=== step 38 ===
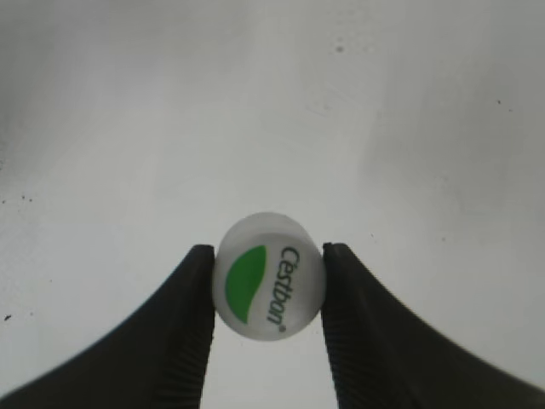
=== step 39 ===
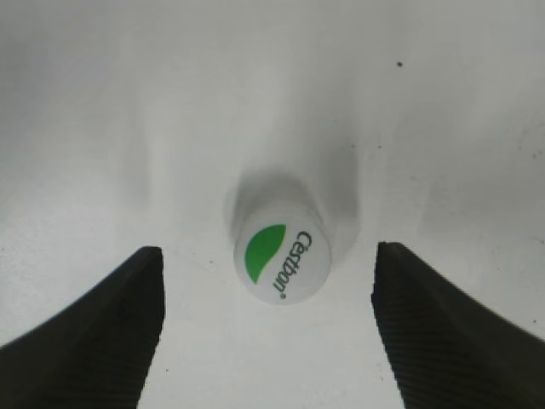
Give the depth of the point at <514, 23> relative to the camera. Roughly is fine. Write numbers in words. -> Eleven centimetres.
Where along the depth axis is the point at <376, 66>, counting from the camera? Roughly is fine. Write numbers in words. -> Twelve centimetres.
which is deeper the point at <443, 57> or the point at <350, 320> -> The point at <350, 320>.
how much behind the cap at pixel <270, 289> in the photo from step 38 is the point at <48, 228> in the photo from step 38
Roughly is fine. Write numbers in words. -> Seven centimetres.
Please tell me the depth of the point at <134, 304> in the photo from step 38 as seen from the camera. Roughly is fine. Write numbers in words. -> Eighteen centimetres.
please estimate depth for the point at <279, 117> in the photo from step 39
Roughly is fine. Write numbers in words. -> Twelve centimetres.
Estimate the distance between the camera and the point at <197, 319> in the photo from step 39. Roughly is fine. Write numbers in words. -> Fourteen centimetres.
